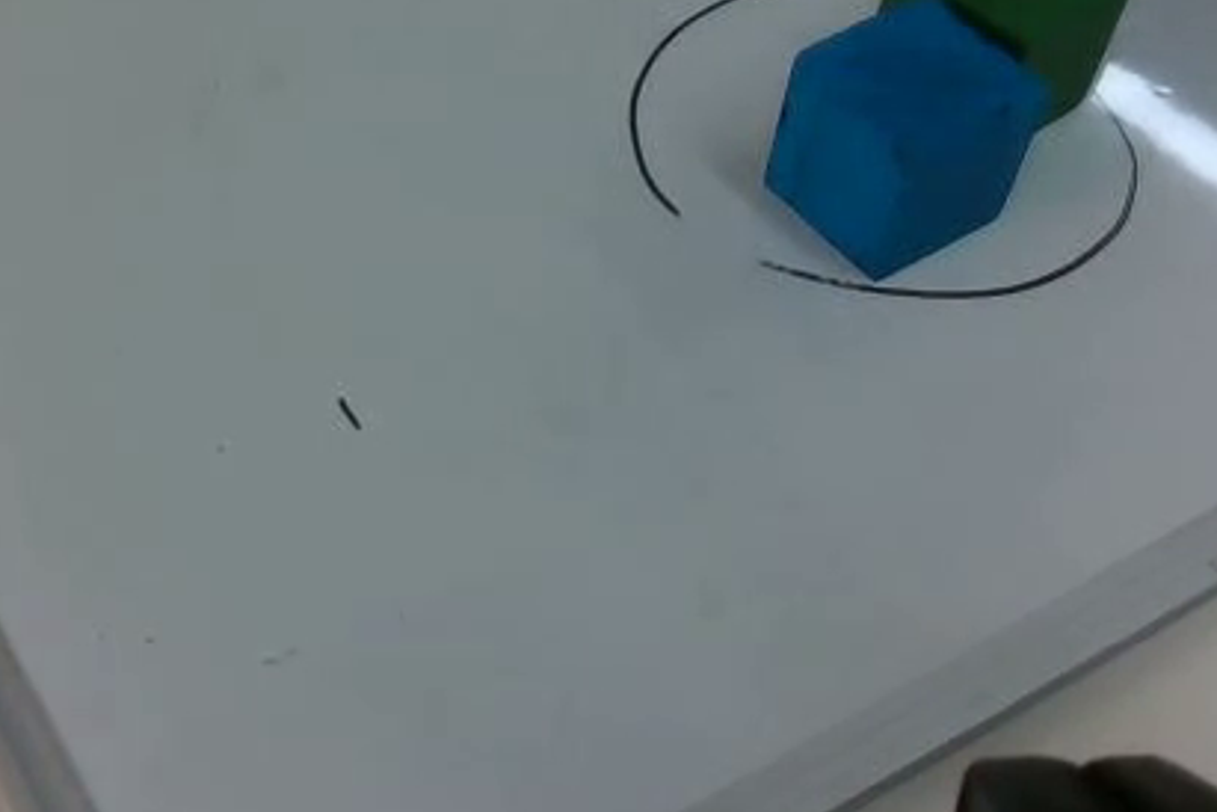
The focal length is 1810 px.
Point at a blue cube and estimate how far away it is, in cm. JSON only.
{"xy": [907, 120], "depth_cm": 47.9}
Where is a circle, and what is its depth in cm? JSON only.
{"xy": [712, 84], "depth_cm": 56.7}
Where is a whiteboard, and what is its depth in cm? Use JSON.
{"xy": [442, 558], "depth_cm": 45.2}
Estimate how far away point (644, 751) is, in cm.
41.8
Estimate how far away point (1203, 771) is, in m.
0.418
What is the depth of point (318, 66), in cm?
57.2
